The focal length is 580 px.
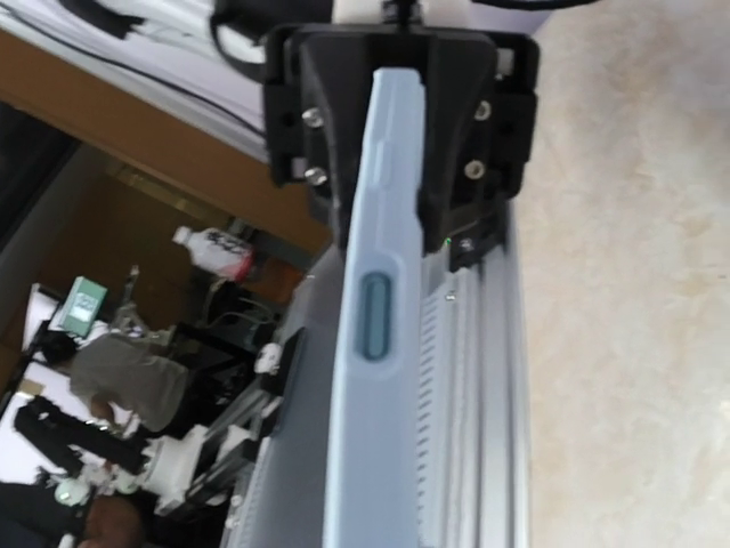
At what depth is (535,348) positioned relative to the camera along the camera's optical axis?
372 millimetres

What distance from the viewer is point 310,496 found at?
1.873ft

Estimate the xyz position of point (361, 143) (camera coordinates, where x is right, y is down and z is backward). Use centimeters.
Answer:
(0.0, -3.4, -14.8)

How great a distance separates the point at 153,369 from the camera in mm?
2646

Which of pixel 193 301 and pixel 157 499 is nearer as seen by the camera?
pixel 157 499

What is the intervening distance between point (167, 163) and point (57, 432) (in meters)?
0.91

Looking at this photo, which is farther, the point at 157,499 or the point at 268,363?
the point at 157,499

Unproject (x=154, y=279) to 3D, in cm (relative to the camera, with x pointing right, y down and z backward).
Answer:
(-194.0, 4.6, -534.1)

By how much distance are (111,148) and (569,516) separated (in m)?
1.59

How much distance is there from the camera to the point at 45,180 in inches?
214.28

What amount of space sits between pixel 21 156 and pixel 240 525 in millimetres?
5438

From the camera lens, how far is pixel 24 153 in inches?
197.74

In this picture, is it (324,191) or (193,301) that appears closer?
(324,191)

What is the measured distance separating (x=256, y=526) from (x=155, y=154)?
1.20 meters

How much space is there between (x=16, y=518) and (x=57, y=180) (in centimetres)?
522.1

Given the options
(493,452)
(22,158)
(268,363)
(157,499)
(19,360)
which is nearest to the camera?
(493,452)

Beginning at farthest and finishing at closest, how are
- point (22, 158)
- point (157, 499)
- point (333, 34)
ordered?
point (22, 158) → point (157, 499) → point (333, 34)

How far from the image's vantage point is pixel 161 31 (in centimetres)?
41.8

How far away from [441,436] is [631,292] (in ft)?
0.58

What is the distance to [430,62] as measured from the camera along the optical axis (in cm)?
17.1

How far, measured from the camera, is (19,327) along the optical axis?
203.68 inches

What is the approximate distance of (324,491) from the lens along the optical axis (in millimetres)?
546

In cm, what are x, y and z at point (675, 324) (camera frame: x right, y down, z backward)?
(16.2, 2.6, -27.6)
